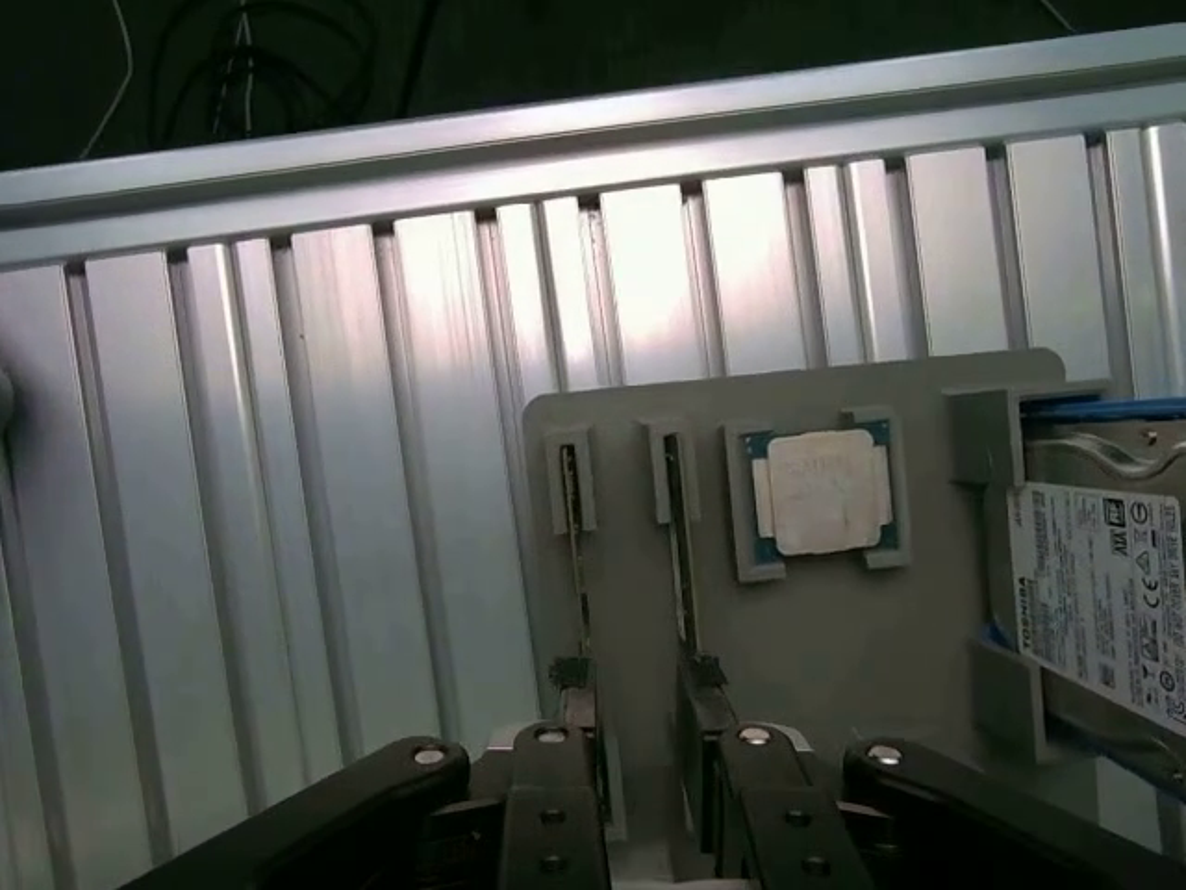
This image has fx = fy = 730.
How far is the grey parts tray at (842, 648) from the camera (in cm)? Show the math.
True span ≈ 14.2 cm
Opposite edges: (785, 372), (820, 749)
Span in the image = √((820 − 785)² + (749 − 372)²) = 379 px
Depth = focal length × true span ÷ span in the image = 730 × 14.2 ÷ 379 = 27.4 cm
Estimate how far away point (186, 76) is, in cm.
109.1
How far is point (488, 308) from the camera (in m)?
0.282
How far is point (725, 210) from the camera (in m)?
0.278
